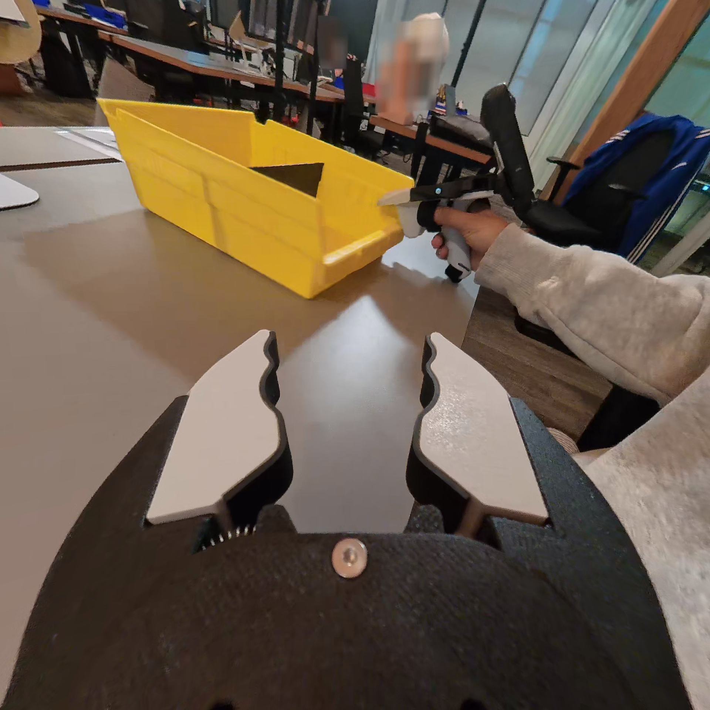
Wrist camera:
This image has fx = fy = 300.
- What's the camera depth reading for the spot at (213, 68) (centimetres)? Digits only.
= 180
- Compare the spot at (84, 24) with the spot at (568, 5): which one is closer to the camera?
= spot at (84, 24)
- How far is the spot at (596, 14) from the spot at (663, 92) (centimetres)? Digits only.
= 183
